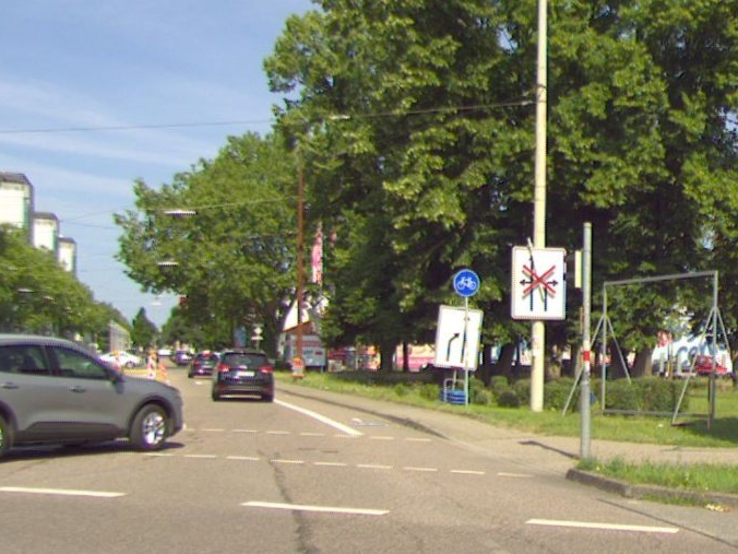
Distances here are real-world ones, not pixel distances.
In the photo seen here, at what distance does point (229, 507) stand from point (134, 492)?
64.4 inches

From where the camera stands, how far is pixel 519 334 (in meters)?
46.9

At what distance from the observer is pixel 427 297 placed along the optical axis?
44682 millimetres

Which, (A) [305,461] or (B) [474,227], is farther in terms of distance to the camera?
(B) [474,227]

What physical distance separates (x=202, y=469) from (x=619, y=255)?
31.9 metres

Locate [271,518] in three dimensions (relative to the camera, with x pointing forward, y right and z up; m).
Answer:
(10.19, -0.86, -2.12)

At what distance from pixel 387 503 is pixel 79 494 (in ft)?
10.5

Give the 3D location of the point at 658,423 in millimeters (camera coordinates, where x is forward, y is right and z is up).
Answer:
(20510, 5627, -2720)

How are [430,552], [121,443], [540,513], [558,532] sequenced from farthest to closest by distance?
[121,443] → [540,513] → [558,532] → [430,552]

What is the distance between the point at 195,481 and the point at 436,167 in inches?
1340

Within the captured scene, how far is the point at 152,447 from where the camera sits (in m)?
17.1

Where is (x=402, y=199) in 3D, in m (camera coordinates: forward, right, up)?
(44.50, 1.46, 2.97)

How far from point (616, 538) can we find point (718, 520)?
5.08ft

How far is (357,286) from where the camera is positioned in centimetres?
4995

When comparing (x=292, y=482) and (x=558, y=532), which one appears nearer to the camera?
(x=558, y=532)

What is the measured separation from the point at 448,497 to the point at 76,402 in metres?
6.65

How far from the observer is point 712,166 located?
42.9 meters

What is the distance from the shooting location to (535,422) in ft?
69.5

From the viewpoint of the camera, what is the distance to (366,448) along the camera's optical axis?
692 inches

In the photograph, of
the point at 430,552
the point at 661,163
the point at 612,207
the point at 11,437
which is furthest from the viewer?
the point at 612,207

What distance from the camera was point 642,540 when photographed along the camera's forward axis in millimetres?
8807

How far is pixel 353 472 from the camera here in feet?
46.4

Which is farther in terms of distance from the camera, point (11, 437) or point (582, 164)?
point (582, 164)
